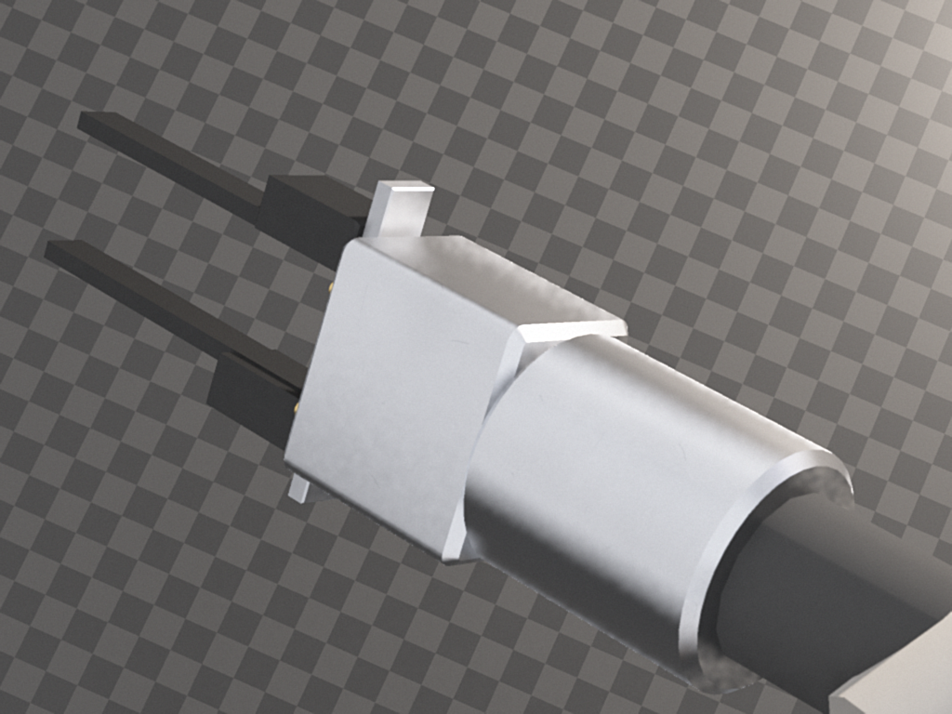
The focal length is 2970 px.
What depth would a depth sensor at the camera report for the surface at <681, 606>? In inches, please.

26.9 in

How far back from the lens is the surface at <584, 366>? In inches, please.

28.4 in

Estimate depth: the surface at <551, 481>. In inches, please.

27.8 in

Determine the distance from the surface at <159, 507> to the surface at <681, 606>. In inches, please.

15.8 in

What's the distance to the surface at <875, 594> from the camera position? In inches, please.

26.3 in

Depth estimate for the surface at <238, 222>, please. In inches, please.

42.6 in

